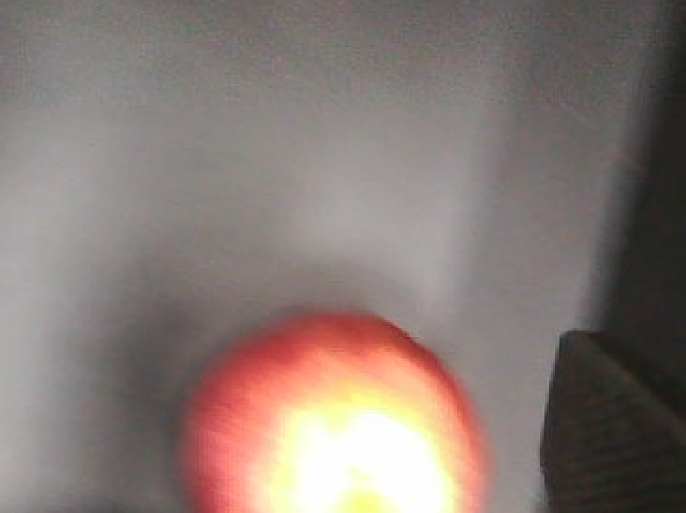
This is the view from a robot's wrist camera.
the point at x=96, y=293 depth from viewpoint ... 29.6 cm.
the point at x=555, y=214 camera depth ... 31.8 cm.
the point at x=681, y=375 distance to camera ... 27.0 cm.
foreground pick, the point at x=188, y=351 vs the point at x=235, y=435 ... The point at x=235, y=435.
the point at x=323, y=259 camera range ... 30.7 cm.
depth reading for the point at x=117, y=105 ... 29.2 cm.
